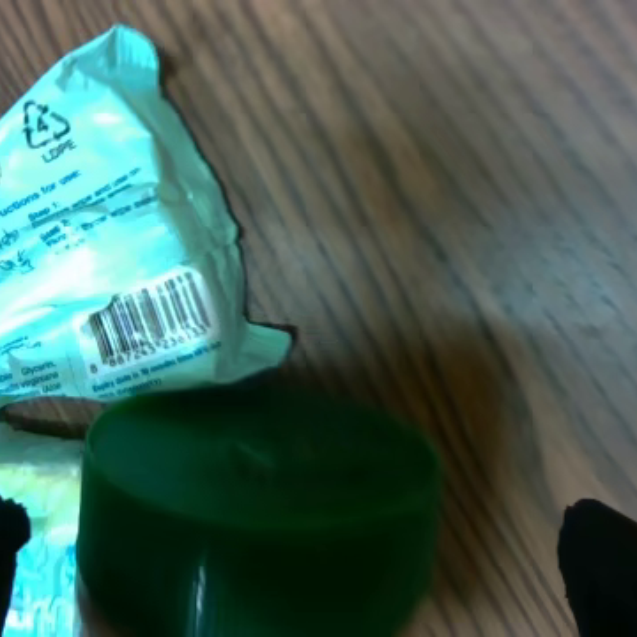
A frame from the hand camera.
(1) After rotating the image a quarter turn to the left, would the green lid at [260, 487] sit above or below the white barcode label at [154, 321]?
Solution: Above.
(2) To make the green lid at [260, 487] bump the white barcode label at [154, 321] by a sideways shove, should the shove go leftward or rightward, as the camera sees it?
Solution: Leftward.
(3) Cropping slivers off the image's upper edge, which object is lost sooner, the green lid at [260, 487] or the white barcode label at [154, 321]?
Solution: The white barcode label.
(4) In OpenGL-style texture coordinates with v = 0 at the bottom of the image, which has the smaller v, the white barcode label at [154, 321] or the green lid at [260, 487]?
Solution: The green lid.
